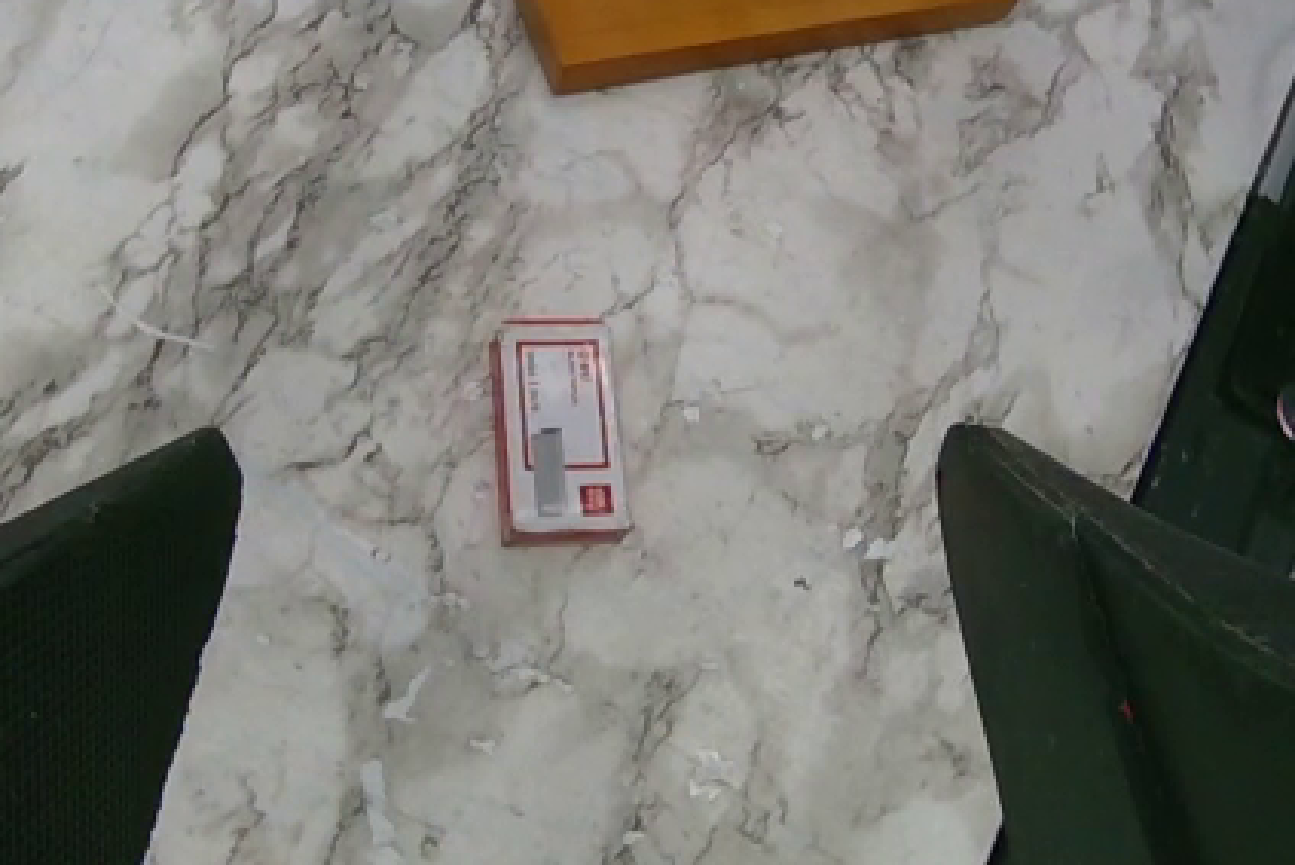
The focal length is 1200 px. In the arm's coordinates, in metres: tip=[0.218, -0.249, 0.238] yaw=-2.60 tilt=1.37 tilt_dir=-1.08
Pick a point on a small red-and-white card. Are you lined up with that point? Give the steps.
Small red-and-white card: pixel (563, 490)
Where the gripper would land, going straight down: (435, 733)
Offset right in the picture ≈ 0.032 m
Offset up in the picture ≈ 0.069 m
Picture right, in the arm's axes = (cos(yaw), sin(yaw)) = (cos(-2.60), sin(-2.60)) = (-0.857, -0.516)
Picture up, in the arm's axes = (-sin(yaw), cos(yaw)) = (0.516, -0.857)
Move = offset right × picture right + offset up × picture up = 0.032 × (-0.857, -0.516) + 0.069 × (0.516, -0.857) = (0.008, -0.076) m
Target = tip + move = (0.218, -0.249) + (0.008, -0.076) = (0.226, -0.325) m
Distance to move = √(0.008² + (-0.076)²) = 0.076 m
Lined up (within 0.02 m)? 0.076 ≥ 0.02, so no
